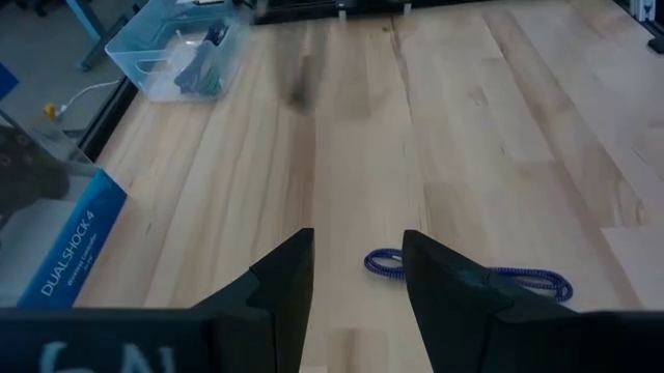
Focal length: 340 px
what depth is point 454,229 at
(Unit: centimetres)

Point 454,229 has a depth from the camera of 29.8cm.

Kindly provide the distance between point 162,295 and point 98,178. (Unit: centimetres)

In the real scene, point 162,295 and point 98,178 are separated by 13.8cm, point to point.

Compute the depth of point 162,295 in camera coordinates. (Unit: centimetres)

Point 162,295 is at a depth of 28.9cm.

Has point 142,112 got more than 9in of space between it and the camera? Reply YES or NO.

YES

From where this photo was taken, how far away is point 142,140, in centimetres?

The camera sees point 142,140 at a depth of 42.4cm.

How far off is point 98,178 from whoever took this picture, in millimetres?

Along the camera's viewing axis, point 98,178 is 328mm out.

